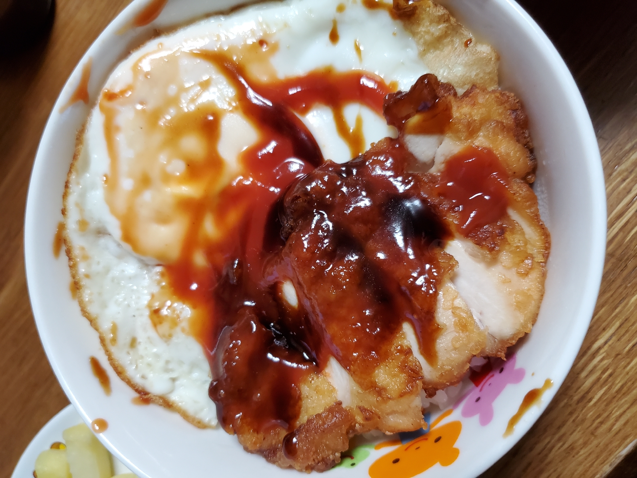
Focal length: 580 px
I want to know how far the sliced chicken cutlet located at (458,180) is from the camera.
approximately 15.4 cm

